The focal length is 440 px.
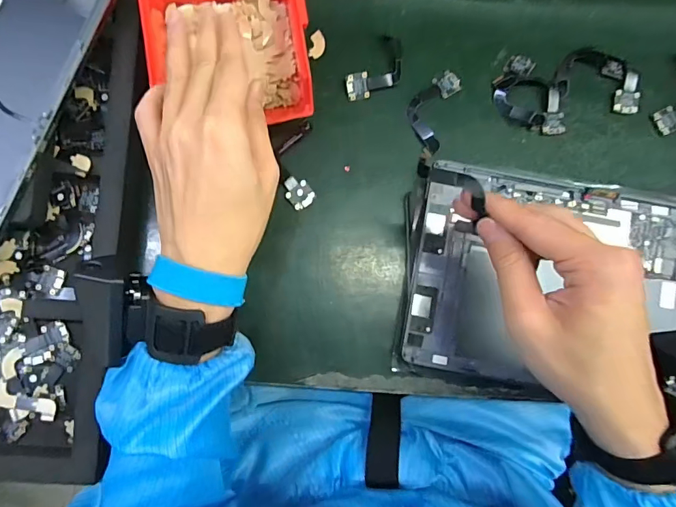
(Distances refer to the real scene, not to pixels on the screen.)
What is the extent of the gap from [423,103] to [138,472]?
1.196 ft

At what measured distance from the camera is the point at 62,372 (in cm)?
33.6

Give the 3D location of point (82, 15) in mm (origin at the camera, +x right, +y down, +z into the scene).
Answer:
(-196, -182, 319)

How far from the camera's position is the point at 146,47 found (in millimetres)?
313

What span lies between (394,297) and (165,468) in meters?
0.21

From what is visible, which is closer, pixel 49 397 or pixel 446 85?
pixel 49 397

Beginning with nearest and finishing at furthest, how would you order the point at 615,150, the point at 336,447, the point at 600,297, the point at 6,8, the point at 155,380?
the point at 600,297
the point at 155,380
the point at 6,8
the point at 615,150
the point at 336,447

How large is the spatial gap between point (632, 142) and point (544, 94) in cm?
8.6

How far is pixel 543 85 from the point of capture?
0.40 meters

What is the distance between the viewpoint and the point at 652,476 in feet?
0.87

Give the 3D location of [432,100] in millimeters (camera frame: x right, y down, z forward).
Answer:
(82, -136, 400)

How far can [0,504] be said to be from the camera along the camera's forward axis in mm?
981

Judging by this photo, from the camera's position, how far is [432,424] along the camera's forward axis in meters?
0.48

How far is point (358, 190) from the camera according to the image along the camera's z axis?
384mm

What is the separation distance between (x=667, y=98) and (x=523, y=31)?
13.8cm

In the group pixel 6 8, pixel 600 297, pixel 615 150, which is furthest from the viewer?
pixel 615 150

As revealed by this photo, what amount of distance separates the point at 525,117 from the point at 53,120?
383 millimetres

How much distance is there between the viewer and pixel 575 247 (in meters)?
0.24

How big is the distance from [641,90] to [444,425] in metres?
0.37

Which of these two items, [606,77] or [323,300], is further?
[606,77]

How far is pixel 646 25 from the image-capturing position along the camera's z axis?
42.0 centimetres

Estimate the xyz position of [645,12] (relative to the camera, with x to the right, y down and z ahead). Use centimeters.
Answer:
(26.9, -21.3, 41.6)

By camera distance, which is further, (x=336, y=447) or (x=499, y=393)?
(x=336, y=447)
